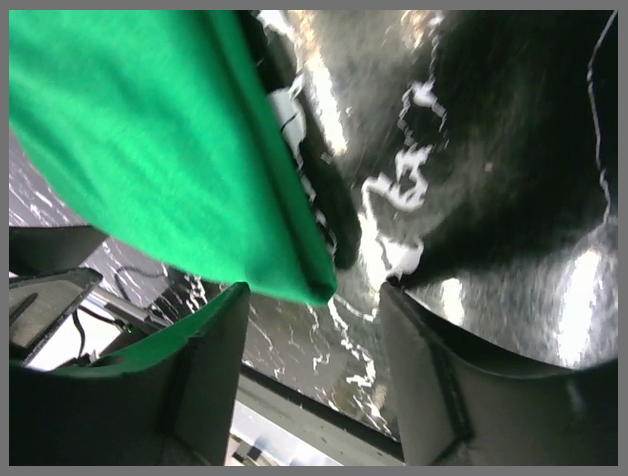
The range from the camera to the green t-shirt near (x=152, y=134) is five inches.
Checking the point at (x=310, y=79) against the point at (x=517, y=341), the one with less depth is the point at (x=310, y=79).
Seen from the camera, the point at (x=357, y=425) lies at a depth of thirteen inches.
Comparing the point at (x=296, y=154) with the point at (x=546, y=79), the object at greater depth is the point at (x=296, y=154).
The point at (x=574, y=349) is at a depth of five inches.
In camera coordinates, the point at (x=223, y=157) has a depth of five inches.
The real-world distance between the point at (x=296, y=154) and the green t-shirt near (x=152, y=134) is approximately two inches.
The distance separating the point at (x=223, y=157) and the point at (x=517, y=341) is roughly five inches.
